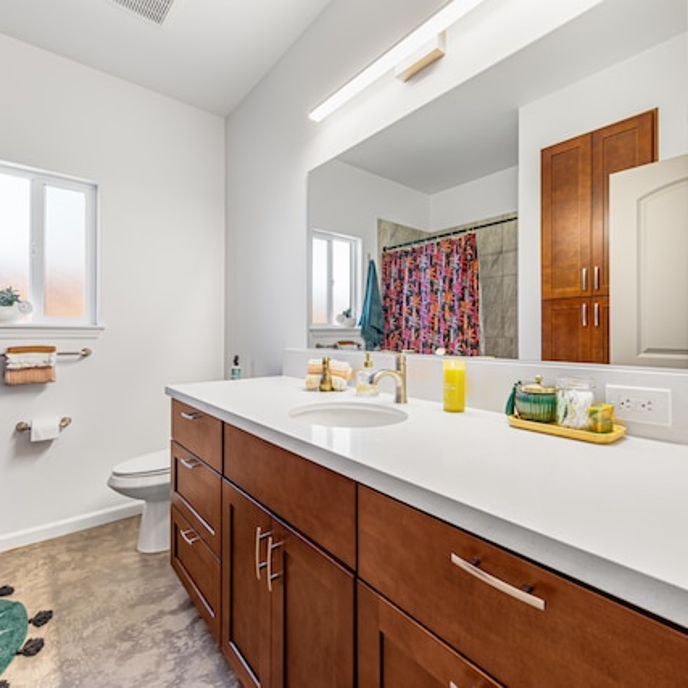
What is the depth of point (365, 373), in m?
1.54
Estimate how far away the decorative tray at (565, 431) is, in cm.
90.8
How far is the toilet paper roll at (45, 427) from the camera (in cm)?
215.8
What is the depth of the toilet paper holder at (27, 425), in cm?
213.7
